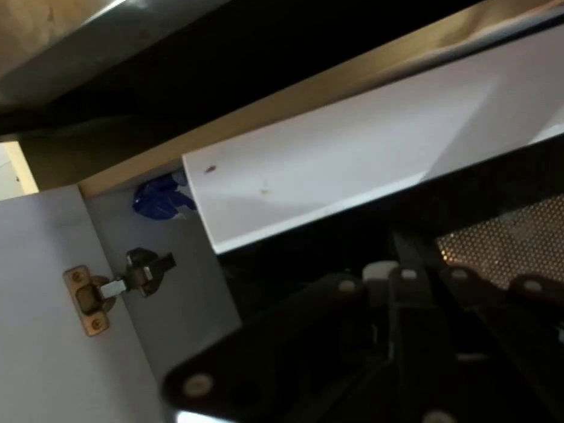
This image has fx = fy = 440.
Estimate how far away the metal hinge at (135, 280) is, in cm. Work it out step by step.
True span ≈ 10.7 cm
Edges: (75, 305), (175, 265)
Span in pixels = √((175 − 75)² + (305 − 265)²) = 108 px
Depth = focal length × true span ÷ span in pixels = 440 × 10.7 ÷ 108 = 43.6 cm
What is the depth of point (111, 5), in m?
0.225
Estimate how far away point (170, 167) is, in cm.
41.3
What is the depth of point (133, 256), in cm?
44.7
